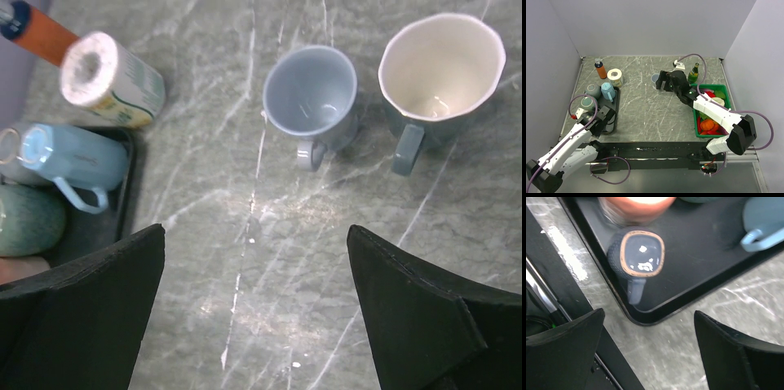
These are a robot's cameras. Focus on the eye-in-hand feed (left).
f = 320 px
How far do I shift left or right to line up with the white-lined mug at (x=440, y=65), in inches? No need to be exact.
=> It comes to 6 in to the right.
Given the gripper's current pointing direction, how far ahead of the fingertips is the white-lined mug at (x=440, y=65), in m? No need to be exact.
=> 0.19 m in the pointing direction.
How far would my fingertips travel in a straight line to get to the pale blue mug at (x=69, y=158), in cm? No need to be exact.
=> The gap is 35 cm.
